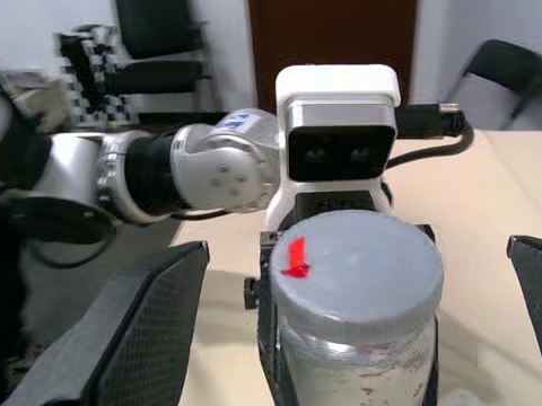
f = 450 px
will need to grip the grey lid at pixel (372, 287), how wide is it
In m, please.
Roughly 0.039 m.

